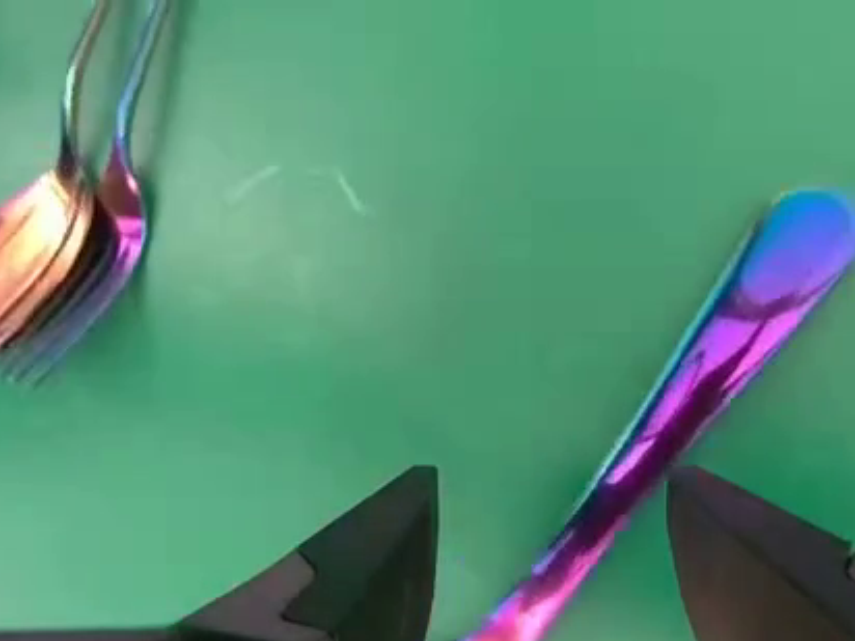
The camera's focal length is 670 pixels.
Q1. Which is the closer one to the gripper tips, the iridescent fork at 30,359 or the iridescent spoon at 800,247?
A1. The iridescent spoon.

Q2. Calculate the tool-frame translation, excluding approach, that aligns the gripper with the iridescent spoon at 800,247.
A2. Right: 4.4 cm, up: 3.6 cm.

